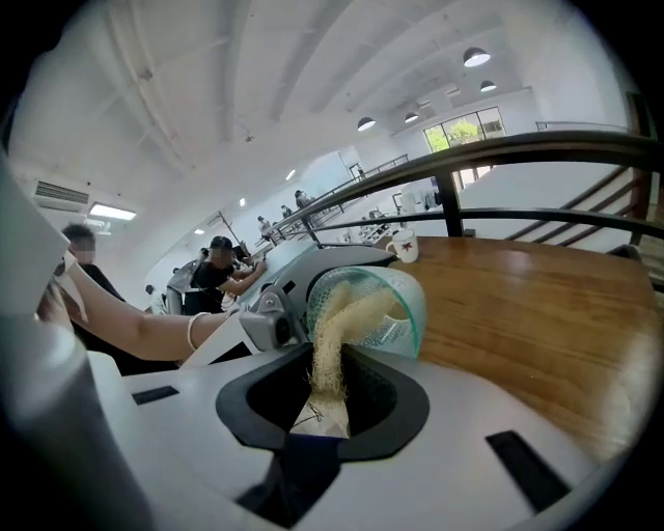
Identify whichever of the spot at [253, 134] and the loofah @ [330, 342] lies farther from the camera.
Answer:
the spot at [253, 134]
